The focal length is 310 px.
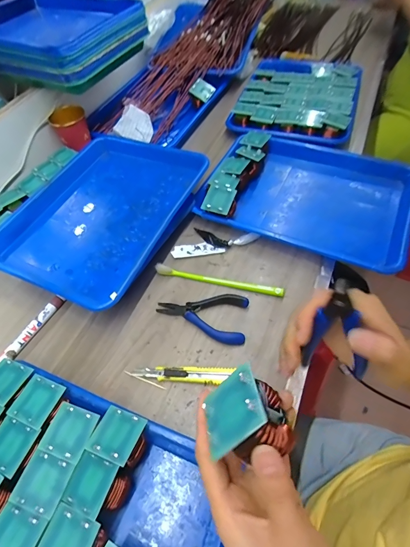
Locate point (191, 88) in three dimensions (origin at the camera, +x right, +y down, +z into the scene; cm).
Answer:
(-3.4, -44.6, 75.1)

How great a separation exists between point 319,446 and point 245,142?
0.525 meters

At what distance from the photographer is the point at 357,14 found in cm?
150.3

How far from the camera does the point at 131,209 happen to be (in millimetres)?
528

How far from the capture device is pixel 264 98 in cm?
72.3

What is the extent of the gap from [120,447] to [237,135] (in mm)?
637

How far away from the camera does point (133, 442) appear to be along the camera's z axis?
0.304 meters

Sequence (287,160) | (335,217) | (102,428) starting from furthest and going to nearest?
(287,160)
(335,217)
(102,428)

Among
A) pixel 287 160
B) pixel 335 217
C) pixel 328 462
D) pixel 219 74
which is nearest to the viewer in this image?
pixel 328 462

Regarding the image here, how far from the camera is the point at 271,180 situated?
60.6 centimetres

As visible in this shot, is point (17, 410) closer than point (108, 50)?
Yes

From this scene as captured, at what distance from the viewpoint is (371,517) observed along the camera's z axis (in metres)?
0.309

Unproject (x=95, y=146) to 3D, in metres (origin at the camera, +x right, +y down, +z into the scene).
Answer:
(-0.218, -0.252, 0.612)

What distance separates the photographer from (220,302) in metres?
0.439

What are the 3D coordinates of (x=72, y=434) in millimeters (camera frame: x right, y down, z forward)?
(-135, 163, 312)

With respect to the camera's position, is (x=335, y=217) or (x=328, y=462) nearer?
(x=328, y=462)

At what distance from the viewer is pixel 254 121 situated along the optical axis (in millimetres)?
672

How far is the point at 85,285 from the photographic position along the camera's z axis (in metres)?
0.436

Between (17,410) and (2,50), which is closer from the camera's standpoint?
(17,410)

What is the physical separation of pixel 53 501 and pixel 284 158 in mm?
637

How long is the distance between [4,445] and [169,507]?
0.179m

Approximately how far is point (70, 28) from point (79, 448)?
0.785m

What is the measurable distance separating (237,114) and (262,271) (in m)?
0.399
